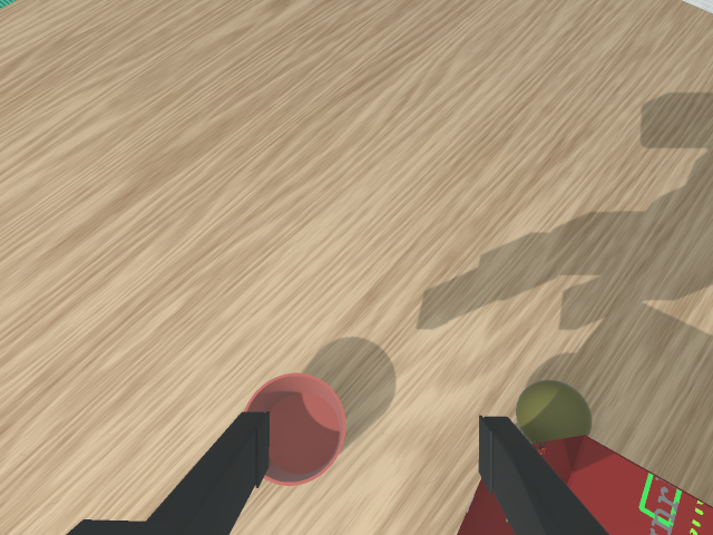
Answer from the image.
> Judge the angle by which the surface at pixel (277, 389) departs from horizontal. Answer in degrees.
84
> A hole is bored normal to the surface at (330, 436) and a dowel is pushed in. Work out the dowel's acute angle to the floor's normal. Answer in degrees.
0
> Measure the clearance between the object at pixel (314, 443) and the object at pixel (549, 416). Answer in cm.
9.9
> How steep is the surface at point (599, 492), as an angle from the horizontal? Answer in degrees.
0
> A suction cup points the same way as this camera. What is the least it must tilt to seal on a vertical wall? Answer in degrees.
64
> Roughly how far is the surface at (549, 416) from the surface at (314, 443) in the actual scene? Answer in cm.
13.3
